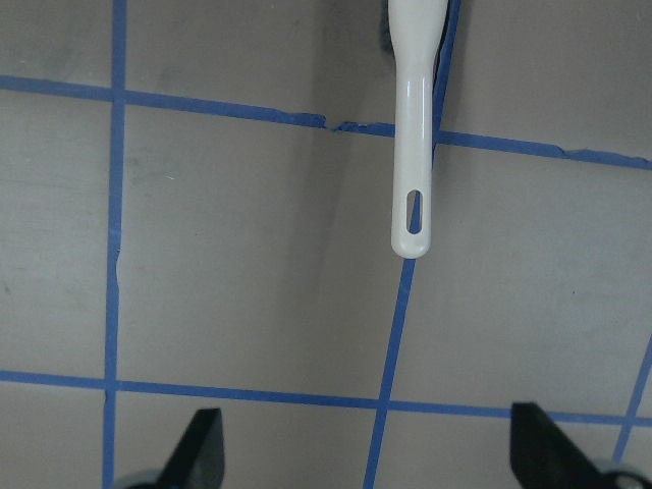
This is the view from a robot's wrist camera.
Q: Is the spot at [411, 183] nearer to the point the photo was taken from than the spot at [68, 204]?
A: Yes
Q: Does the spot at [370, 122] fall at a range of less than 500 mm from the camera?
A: Yes
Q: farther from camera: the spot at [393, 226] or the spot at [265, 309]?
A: The spot at [265, 309]
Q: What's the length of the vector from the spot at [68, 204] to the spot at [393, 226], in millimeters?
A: Approx. 250 mm
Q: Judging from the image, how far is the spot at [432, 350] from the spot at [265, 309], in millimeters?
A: Approx. 150 mm
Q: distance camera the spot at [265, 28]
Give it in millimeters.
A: Approx. 340 mm
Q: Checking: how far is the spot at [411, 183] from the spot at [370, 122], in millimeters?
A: Approx. 93 mm
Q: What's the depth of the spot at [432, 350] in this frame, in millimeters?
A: Approx. 415 mm
